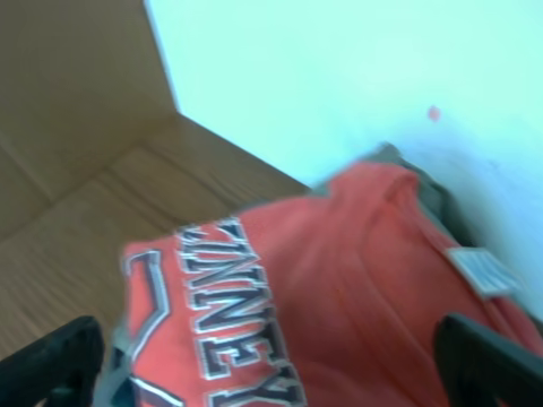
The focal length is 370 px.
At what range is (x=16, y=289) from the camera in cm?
38.8

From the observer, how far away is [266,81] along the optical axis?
389 millimetres

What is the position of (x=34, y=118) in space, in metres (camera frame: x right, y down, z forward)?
(-0.255, -0.092, 0.391)

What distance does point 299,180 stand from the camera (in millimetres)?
468

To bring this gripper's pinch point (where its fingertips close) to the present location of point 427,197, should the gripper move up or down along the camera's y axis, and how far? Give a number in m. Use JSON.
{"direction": "up", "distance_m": 0.039}

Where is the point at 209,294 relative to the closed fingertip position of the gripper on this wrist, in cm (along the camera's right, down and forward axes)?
(-3.3, 1.7, 11.2)

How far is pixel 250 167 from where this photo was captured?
0.482 meters

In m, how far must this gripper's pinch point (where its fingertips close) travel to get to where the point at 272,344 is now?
0.105

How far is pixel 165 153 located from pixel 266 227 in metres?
0.304

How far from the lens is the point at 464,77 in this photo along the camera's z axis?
0.819 ft

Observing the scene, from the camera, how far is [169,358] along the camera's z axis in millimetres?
190

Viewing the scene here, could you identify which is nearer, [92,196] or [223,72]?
[223,72]

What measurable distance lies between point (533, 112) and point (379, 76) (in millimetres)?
110

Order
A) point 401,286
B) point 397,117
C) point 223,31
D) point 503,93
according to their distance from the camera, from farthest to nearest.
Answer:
point 223,31, point 397,117, point 503,93, point 401,286

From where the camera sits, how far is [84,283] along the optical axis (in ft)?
1.283

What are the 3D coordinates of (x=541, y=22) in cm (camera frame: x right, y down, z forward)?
(15.0, -10.1, 20.3)

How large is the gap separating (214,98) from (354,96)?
0.702 ft

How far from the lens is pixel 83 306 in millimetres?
375

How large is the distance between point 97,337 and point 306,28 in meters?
0.295

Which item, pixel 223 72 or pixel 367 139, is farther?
pixel 223 72

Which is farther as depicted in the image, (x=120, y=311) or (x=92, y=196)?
(x=92, y=196)

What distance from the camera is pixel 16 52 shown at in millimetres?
349

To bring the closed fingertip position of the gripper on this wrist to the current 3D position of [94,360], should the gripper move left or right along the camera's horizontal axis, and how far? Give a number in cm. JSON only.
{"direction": "left", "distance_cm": 4.3}

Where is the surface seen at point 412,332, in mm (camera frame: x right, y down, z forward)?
(76, 70, 197)

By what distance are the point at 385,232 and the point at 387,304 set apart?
0.178ft

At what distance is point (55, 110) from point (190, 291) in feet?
1.038

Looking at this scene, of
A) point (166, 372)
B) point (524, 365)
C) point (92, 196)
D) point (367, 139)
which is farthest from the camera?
point (92, 196)
